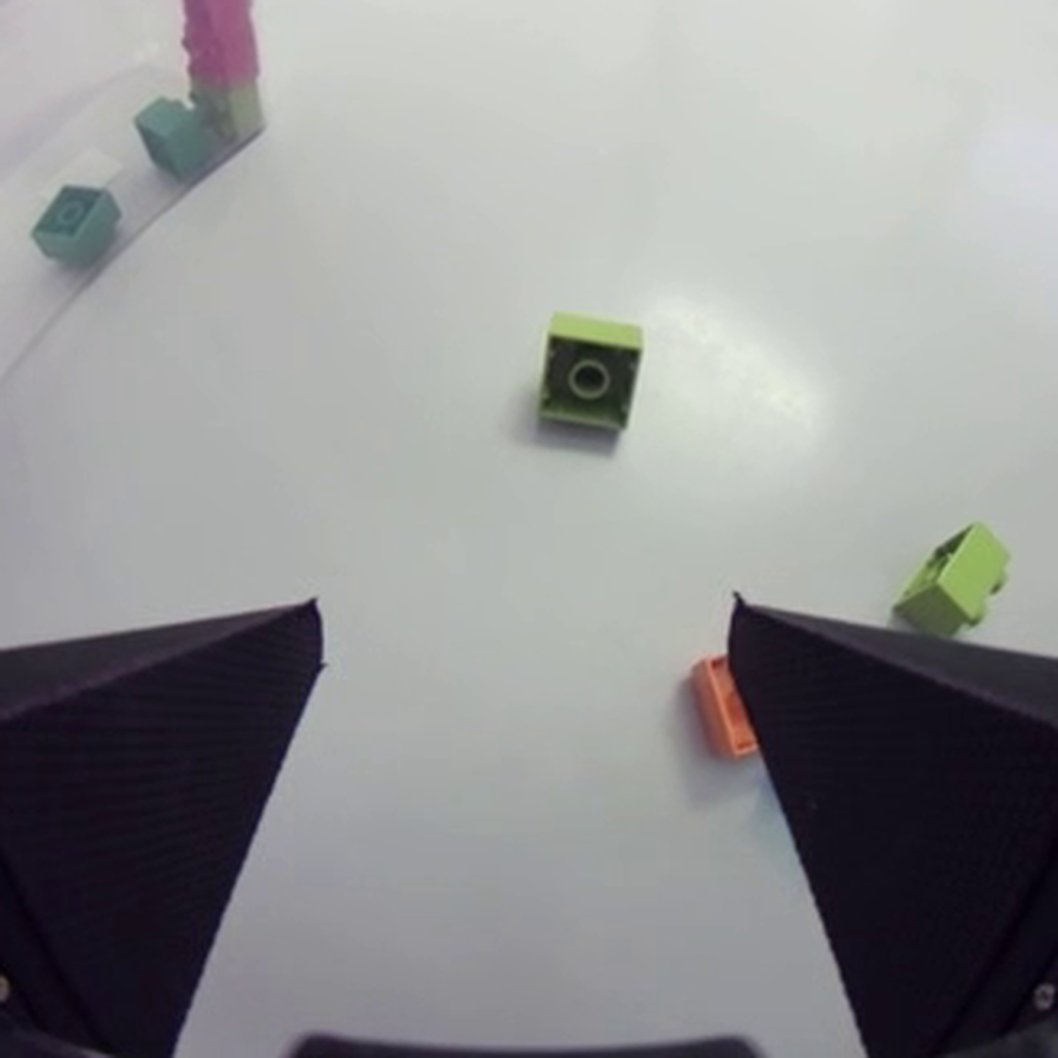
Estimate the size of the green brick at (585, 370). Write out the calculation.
Actual size ≈ 3.2 cm
Endpoints: (543, 364), (636, 378)
Size in the image = √((636 − 543)² + (378 − 364)²) = 94 px
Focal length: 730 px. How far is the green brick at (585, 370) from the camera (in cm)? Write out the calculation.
Depth = focal length × actual size ÷ size in the image = 730 × 3.2 ÷ 94 = 24.9 cm
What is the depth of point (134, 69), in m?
0.24
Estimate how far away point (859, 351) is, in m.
0.28
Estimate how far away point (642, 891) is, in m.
0.19
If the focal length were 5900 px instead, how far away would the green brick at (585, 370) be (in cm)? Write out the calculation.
Depth = focal length × actual size ÷ size in the image = 5900 × 3.2 ÷ 94 = 200.9 cm
